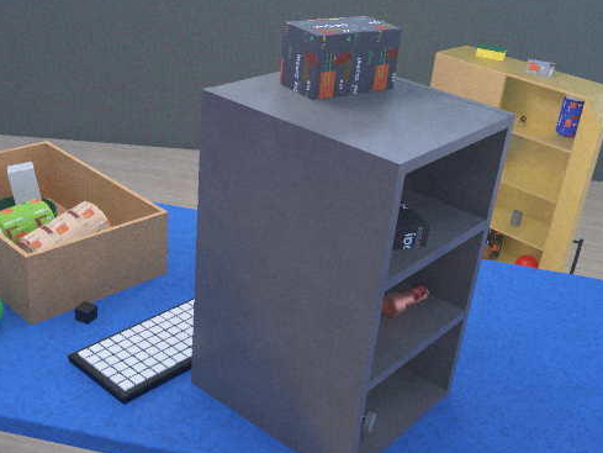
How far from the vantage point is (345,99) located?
37.27 inches

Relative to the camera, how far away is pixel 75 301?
49.33 inches

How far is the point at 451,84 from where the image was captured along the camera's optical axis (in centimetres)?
263.8

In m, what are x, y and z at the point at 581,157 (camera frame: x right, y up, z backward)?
(0.808, 0.199, -2.286)

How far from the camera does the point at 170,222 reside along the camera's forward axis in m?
1.552

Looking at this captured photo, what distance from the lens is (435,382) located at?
1.147 m

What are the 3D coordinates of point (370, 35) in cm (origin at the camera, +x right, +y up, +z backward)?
(8.2, 22.7, -94.3)

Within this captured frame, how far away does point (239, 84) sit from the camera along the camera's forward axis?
95.8 cm

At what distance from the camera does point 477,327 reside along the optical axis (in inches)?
52.07

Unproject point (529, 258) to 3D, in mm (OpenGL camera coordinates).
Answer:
(789, -111, -2727)

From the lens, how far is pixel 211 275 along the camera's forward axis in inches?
40.11

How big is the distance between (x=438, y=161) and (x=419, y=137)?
0.189 m

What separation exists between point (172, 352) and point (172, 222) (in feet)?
1.471

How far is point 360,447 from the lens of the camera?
1.016 metres

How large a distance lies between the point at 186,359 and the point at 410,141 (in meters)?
0.504
